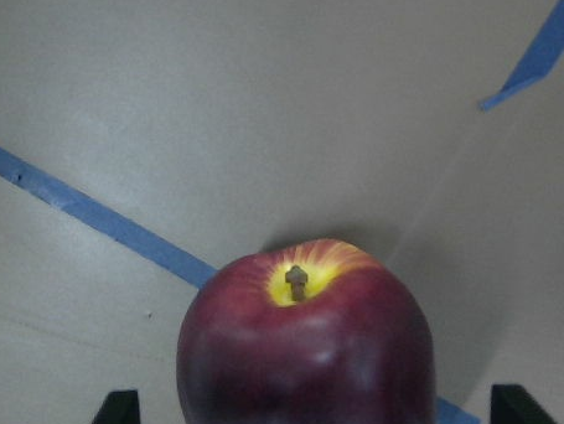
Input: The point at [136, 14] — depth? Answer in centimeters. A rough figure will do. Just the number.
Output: 19
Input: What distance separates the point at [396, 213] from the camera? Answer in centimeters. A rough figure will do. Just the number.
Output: 20
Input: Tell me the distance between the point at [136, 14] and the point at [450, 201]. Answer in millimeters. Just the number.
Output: 123
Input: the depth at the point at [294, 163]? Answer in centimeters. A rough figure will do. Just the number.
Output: 20
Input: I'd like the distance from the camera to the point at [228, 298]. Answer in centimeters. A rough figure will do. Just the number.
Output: 16
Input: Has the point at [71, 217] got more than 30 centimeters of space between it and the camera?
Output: no
